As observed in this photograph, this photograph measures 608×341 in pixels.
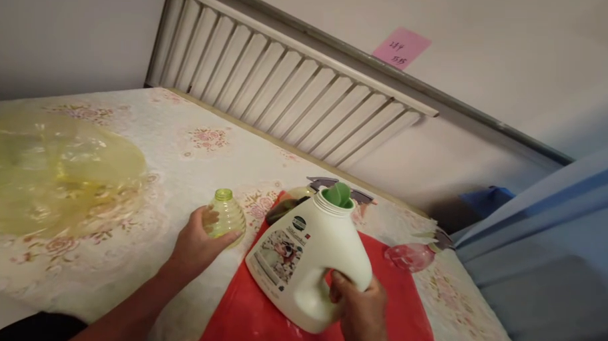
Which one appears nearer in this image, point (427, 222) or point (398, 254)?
point (398, 254)

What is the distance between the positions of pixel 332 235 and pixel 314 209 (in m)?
0.05

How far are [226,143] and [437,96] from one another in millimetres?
829

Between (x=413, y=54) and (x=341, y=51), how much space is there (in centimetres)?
25.7

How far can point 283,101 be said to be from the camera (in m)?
0.95

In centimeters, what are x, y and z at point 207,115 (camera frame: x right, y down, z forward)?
(-42.6, -32.7, 86.9)

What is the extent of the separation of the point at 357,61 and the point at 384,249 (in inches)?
34.27

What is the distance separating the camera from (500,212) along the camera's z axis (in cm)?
95.8

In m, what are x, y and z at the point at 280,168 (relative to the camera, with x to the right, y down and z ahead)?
(-0.095, -0.013, 0.823)

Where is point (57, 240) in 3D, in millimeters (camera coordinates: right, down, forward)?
(-383, 148, 295)

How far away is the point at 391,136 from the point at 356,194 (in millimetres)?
580

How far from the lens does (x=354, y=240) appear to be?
13.28 inches

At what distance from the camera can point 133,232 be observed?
0.37 meters

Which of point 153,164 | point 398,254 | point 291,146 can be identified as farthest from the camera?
point 291,146

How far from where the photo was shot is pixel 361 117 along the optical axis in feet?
3.13

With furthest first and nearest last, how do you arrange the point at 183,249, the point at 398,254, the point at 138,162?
the point at 398,254, the point at 138,162, the point at 183,249

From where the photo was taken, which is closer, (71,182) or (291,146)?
(71,182)

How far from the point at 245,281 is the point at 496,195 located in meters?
1.14

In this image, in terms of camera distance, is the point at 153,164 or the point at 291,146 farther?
the point at 291,146

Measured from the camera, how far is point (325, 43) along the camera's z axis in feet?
2.52

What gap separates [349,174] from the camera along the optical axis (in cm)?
118.3

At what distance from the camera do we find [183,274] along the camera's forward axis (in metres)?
0.28

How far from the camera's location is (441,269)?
86.6cm
